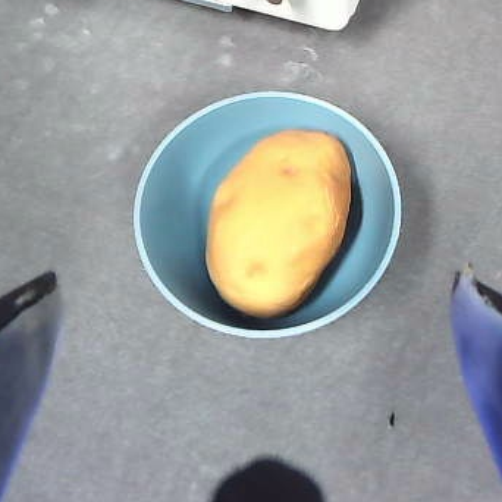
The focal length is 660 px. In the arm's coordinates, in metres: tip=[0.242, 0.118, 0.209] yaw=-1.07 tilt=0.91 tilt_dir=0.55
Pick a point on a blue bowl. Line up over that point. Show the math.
Blue bowl: at (194, 157)
Going straight down, the gripper lands at: (279, 440)
Error right in the picture ≈ -0.041 m
Error up in the picture ≈ 0.129 m
Picture right, in the arm's axes = (cos(yaw), sin(yaw)) = (cos(-1.07), sin(-1.07)) = (0.480, -0.877)
Picture up, in the arm's axes = (-sin(yaw), cos(yaw)) = (0.877, 0.480)
Move = error right × picture right + error up × picture up = -0.041 × (0.480, -0.877) + 0.129 × (0.877, 0.480) = (0.093, 0.098) m
New position = tip + move = (0.242, 0.118) + (0.093, 0.098) = (0.335, 0.216) m
Length of the move = √(0.093² + 0.098²) = 0.135 m
Already lined up (within 0.02 m)? 0.135 ≥ 0.02, so no
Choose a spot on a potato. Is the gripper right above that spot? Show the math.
Potato: at (279, 209)
Going straight down, the gripper lands at: (279, 440)
Error right in the picture ≈ 0.002 m
Error up in the picture ≈ 0.088 m
Picture right, in the arm's axes = (cos(yaw), sin(yaw)) = (cos(-1.07), sin(-1.07)) = (0.480, -0.877)
Picture up, in the arm's axes = (-sin(yaw), cos(yaw)) = (0.877, 0.480)
Move = error right × picture right + error up × picture up = 0.002 × (0.480, -0.877) + 0.088 × (0.877, 0.480) = (0.078, 0.040) m
New position = tip + move = (0.242, 0.118) + (0.078, 0.040) = (0.320, 0.158) m
Length of the move = √(0.078² + 0.040²) = 0.088 m
Lined up (within 0.02 m)? 0.088 ≥ 0.02, so no
